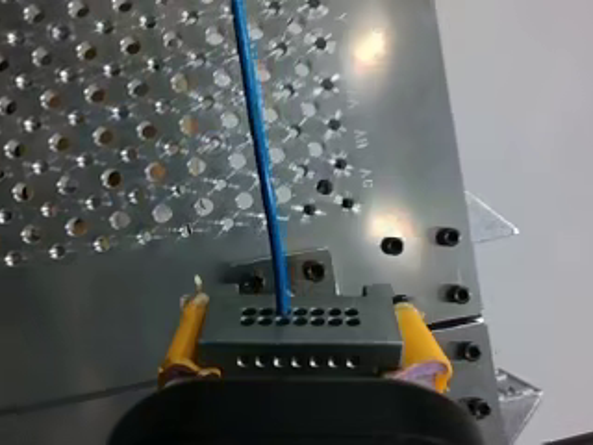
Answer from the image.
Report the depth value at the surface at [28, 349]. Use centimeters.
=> Estimated at 25.9 centimeters.
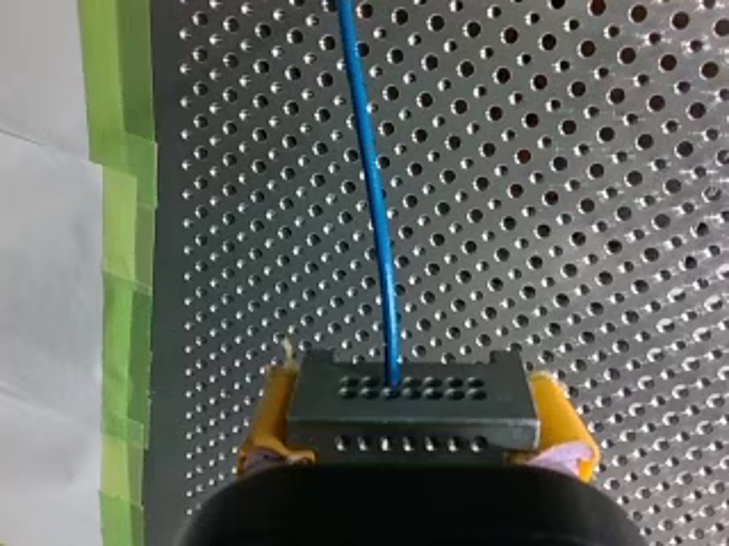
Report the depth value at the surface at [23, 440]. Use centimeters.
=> Estimated at 63.1 centimeters.
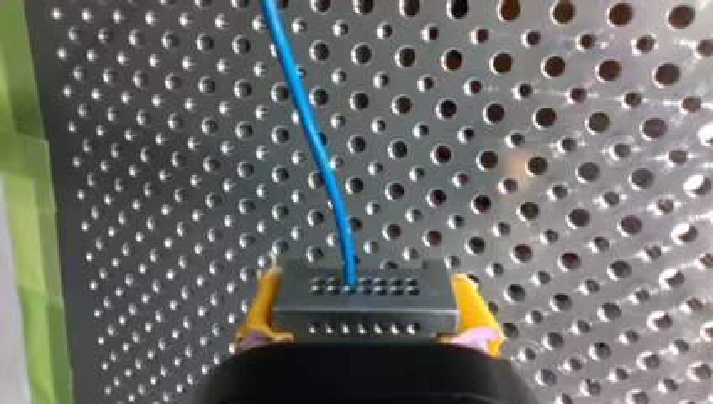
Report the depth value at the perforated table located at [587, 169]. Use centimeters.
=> Estimated at 21.0 centimeters.
